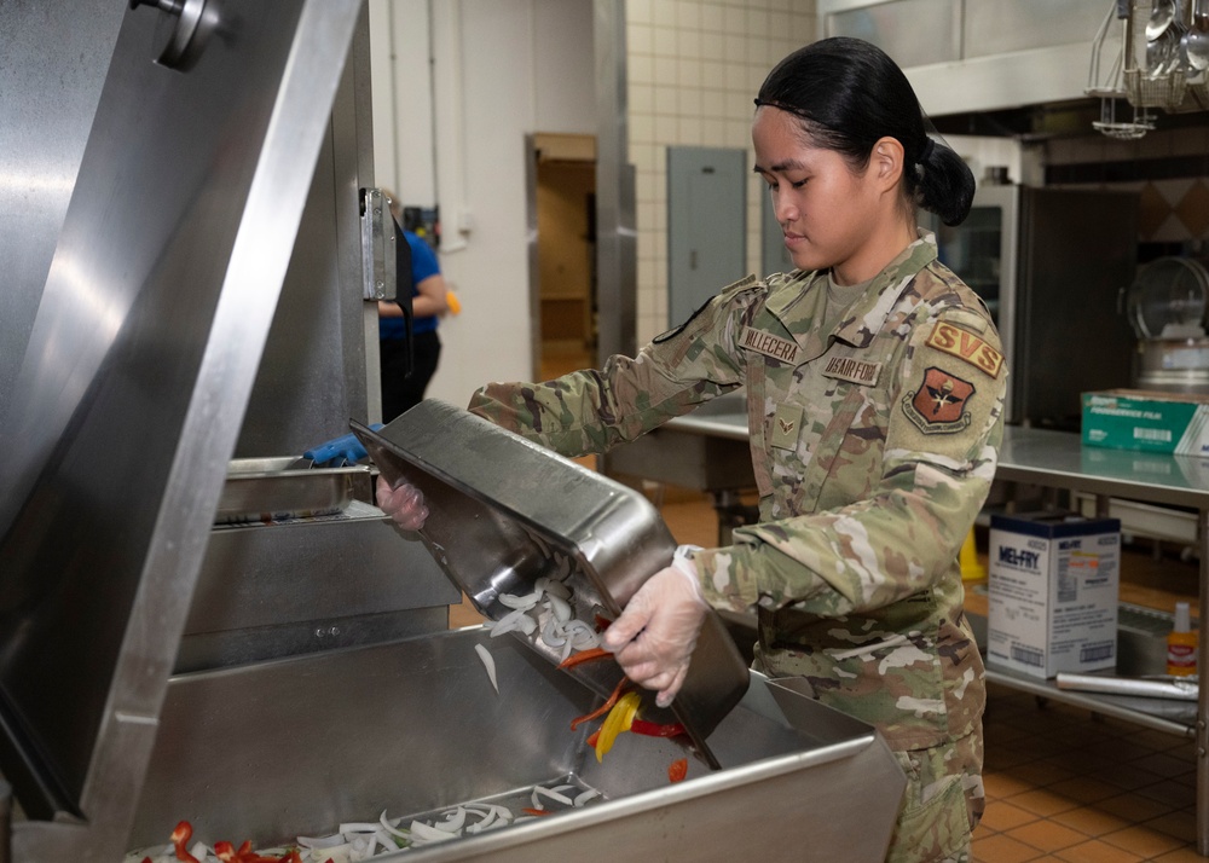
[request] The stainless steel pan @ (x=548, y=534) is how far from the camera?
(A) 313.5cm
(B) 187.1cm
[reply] (B)
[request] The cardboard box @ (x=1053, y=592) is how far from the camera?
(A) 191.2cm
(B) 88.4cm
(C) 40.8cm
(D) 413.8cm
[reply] (D)
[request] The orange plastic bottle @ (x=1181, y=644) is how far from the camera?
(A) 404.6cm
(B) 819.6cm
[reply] (A)
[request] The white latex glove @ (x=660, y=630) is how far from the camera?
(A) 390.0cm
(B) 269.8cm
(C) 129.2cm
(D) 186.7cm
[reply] (D)
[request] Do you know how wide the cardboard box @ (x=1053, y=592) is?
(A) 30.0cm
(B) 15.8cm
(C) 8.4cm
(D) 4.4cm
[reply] (A)
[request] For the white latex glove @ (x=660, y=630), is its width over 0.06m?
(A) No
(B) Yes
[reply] (B)
